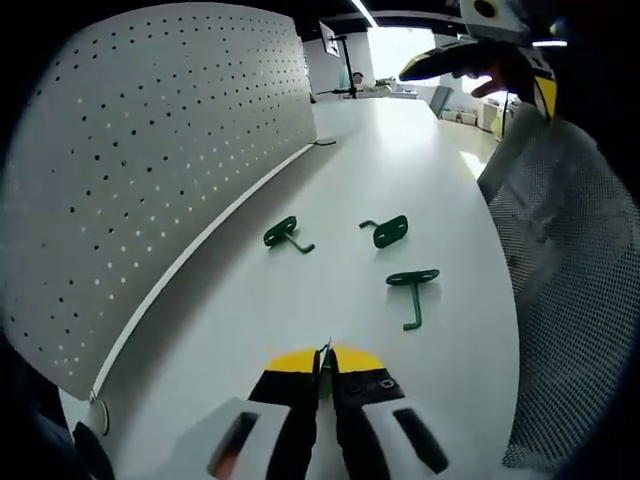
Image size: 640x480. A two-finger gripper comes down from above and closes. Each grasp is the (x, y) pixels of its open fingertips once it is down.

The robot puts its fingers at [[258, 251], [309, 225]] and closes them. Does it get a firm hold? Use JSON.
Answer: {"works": true}

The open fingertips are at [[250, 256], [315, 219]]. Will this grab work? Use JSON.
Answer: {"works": true}

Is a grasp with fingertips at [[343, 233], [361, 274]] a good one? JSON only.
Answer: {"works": false, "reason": "misses"}

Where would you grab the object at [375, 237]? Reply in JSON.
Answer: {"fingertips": [[356, 251], [418, 224]]}

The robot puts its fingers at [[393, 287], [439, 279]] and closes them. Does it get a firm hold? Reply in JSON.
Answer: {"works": false, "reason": "finger_hits_object"}

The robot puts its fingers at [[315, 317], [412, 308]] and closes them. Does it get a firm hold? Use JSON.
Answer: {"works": false, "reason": "misses"}

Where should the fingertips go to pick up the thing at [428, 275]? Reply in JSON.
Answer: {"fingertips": [[363, 294], [453, 275]]}

